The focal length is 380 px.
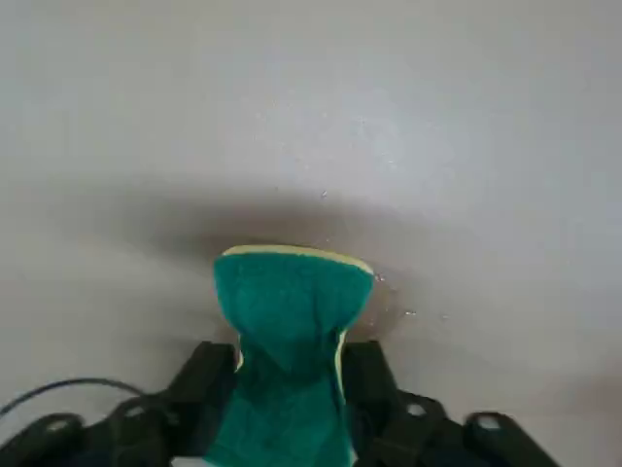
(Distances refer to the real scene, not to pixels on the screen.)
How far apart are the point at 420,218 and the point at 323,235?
4.9 centimetres

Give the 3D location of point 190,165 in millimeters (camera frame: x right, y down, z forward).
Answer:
(-60, -35, 183)

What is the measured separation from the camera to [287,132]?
0.181 meters

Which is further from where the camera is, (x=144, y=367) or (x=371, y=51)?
(x=144, y=367)

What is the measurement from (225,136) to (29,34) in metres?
0.101

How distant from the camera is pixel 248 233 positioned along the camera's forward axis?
7.37 inches

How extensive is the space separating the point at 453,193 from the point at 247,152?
10.3cm

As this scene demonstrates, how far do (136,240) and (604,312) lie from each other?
0.243m

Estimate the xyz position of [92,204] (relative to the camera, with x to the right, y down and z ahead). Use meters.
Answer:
(-0.109, -0.016, 0.185)

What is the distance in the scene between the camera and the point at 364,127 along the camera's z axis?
181 millimetres

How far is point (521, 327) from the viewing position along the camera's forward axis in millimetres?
195

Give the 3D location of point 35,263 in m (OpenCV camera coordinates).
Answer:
(-0.141, 0.013, 0.188)

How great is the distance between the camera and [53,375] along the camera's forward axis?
0.196 metres

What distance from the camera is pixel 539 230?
0.617ft

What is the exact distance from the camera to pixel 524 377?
19.8 cm

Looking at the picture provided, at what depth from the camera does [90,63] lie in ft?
0.577

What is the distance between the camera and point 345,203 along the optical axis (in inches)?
7.30

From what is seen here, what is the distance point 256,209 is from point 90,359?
118 mm

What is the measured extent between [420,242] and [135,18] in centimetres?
17.2
